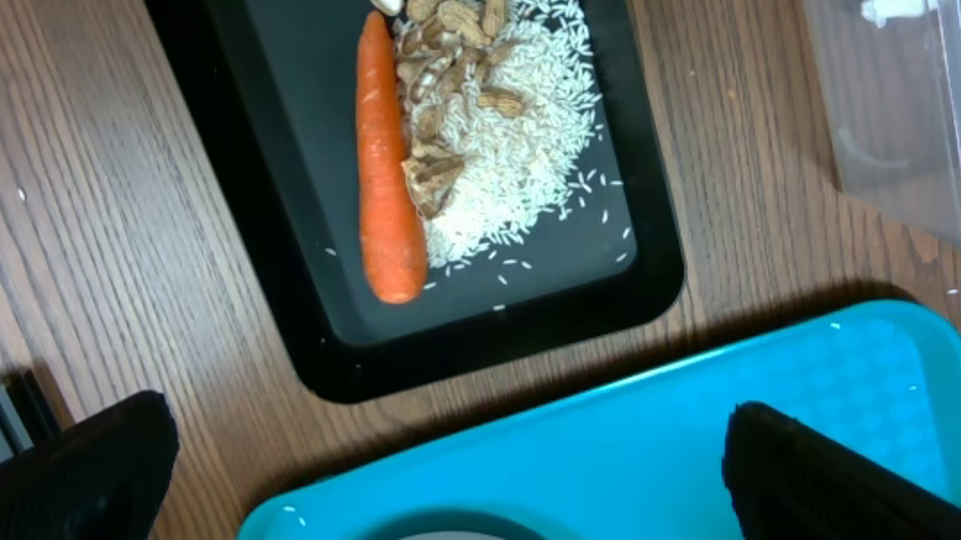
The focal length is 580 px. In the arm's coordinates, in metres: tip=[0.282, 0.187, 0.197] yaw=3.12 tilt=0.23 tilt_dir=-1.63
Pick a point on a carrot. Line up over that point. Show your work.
Carrot: pixel (392, 236)
Spot straight below the gripper: (447, 206)
Gap right in the image ≈ -0.026 m
Gap up in the image ≈ -0.014 m
Image right, in the arm's axes = (cos(yaw), sin(yaw)) = (cos(3.12), sin(3.12)) = (-1.000, 0.022)
Image up, in the arm's axes = (-sin(yaw), cos(yaw)) = (-0.022, -1.000)
Move = gap right × image right + gap up × image up = -0.026 × (-1.000, 0.022) + (-0.014) × (-0.022, -1.000) = (0.026, 0.013) m
Target = tip + move = (0.282, 0.187) + (0.026, 0.013) = (0.308, 0.200) m
Distance to move = √(0.026² + 0.013²) = 0.029 m
Already lined up (within 0.02 m)? 0.029 ≥ 0.02, so no
